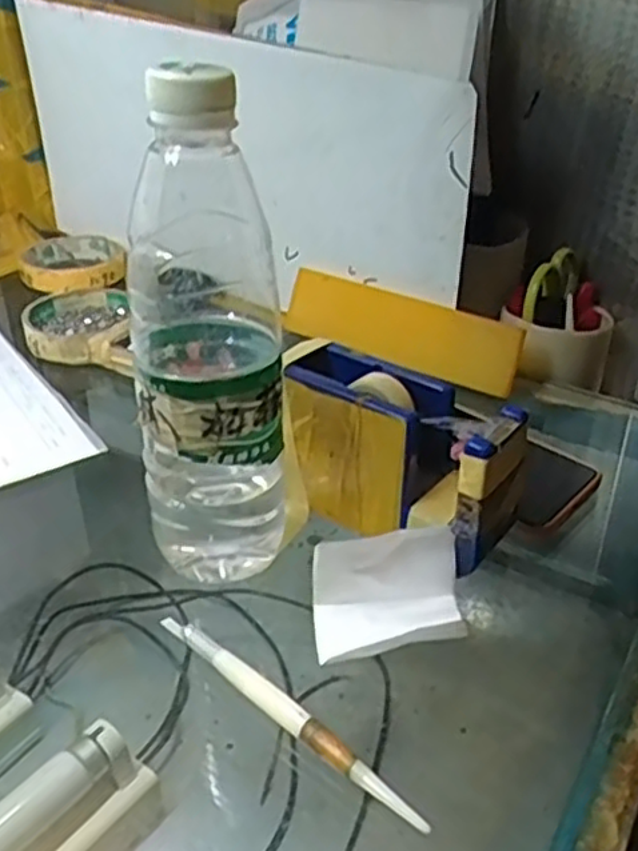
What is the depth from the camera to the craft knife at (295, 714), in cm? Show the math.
Edges: (171, 618), (430, 831)
Physical span parallel to the image plane ≈ 13.4 cm
Span in pixels = √((430 − 171)² + (831 − 618)²) = 335 px
Focal length ≈ 800 px
Distance = focal length × physical span / span in pixels = 800 × 13.4 / 335 = 32.0 cm
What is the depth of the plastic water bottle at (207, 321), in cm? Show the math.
Edges: (187, 62), (220, 584)
Physical span parallel to the image plane ≈ 23.2 cm
Span in pixels = √((220 − 187)² + (584 − 62)²) = 523 px
Distance = focal length × physical span / span in pixels = 800 × 23.2 / 523 = 35.5 cm
